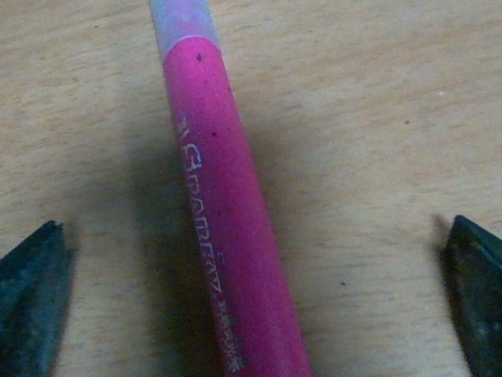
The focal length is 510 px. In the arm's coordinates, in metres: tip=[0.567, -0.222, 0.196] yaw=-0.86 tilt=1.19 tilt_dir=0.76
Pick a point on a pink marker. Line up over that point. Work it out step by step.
Pink marker: pixel (220, 211)
Where the gripper would land: (244, 250)
Offset right in the picture ~ -0.004 m
Offset up in the picture ~ 0.006 m
Picture right, in the arm's axes = (cos(yaw), sin(yaw)) = (cos(-0.86), sin(-0.86)) = (0.652, -0.758)
Picture up, in the arm's axes = (-sin(yaw), cos(yaw)) = (0.758, 0.652)
Move = offset right * picture right + offset up * picture up = -0.004 * (0.652, -0.758) + 0.006 * (0.758, 0.652) = (0.002, 0.007) m
Goal = tip + move = (0.567, -0.222) + (0.002, 0.007) = (0.569, -0.215) m
Length of the move = sqrt(0.002**2 + 0.007**2) = 0.007 m
Lined up before moving (within 0.02 m)? 0.007 < 0.02, so yes
